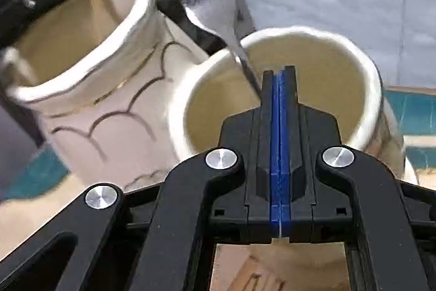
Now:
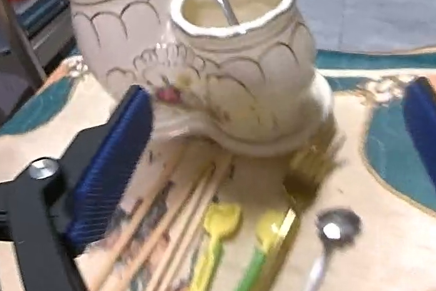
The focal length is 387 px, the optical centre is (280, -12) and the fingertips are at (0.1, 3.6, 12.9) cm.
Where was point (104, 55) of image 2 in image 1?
[80, 171]
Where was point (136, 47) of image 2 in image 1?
[125, 169]
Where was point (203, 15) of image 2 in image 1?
[231, 91]
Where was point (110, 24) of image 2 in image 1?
[78, 144]
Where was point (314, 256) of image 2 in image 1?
out of view
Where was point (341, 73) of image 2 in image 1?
[430, 141]
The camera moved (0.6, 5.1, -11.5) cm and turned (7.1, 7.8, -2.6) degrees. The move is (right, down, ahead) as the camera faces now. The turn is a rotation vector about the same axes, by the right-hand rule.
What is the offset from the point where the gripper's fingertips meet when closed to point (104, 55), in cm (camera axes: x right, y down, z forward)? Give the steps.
In image 1: (80, 171)
Lens distortion: too large to triangulate
Estimated depth ≈ 23.1 cm
Right of the camera ≈ -11.5 cm
Down from the camera ≈ 4.4 cm
Offset = (right, down, depth) - fingertips = (-11.5, 4.4, 23.1) - (0.1, 3.6, 12.9) = (-11.6, 0.8, 10.2) cm
Between the fingers? no
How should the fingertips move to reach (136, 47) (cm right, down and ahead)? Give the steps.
In image 1: (125, 169)
Lens distortion: too large to triangulate
Estimated depth ≈ 23.1 cm
Right of the camera ≈ -9.2 cm
Down from the camera ≈ 3.8 cm
Offset = (right, down, depth) - fingertips = (-9.2, 3.8, 23.1) - (0.1, 3.6, 12.9) = (-9.3, 0.2, 10.2) cm
Between the fingers? no
